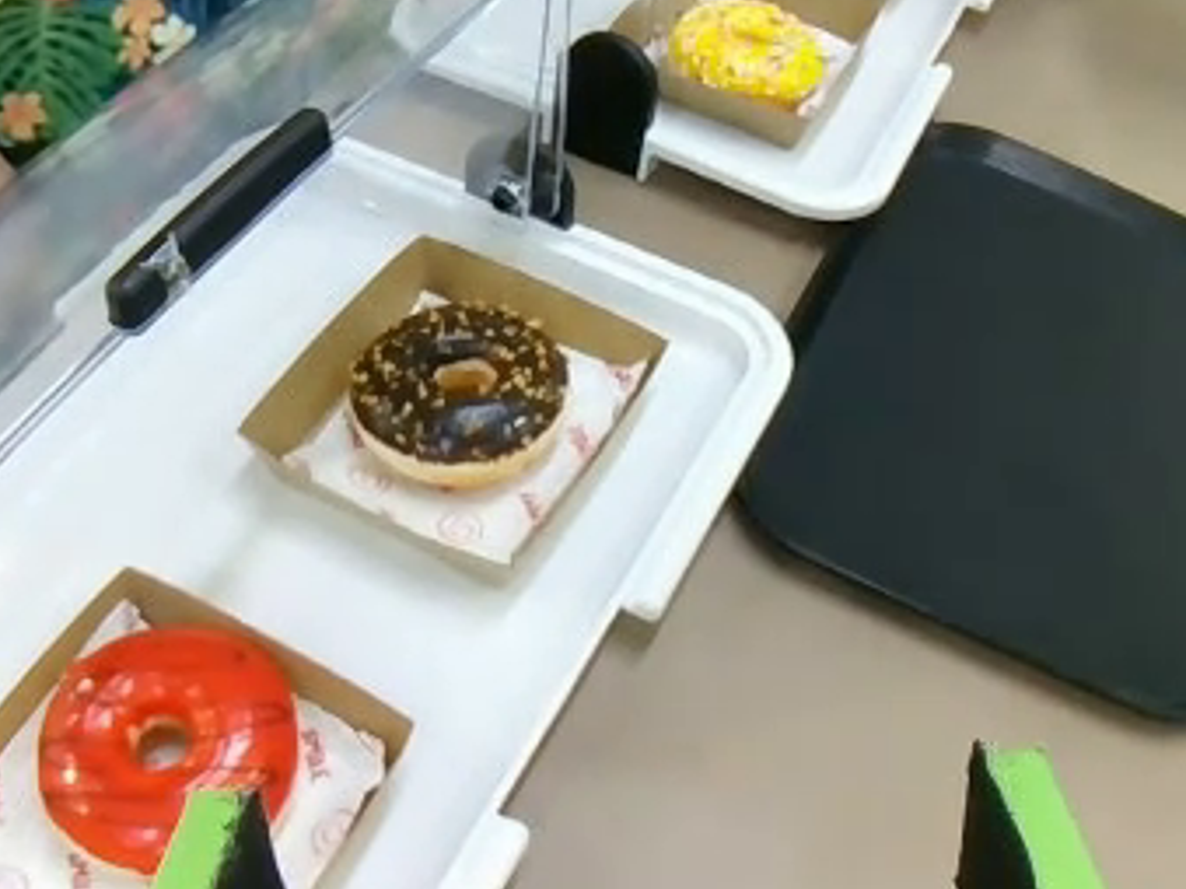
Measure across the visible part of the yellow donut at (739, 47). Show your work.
True span ~ 9.1 cm
Edge pixels: (673, 28), (822, 67)
Apparent span = sqrt((822 - 673)**2 + (67 - 28)**2) = 154 px
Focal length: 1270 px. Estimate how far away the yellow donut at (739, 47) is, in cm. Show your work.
Depth = focal length * true span / apparent span = 1270 * 9.1 / 154 = 75.0 cm
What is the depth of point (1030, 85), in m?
0.787
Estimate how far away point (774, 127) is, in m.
0.693
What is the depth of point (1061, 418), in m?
0.595
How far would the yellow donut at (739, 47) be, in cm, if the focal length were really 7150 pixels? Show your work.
Depth = focal length * true span / apparent span = 7150 * 9.1 / 154 = 422.5 cm
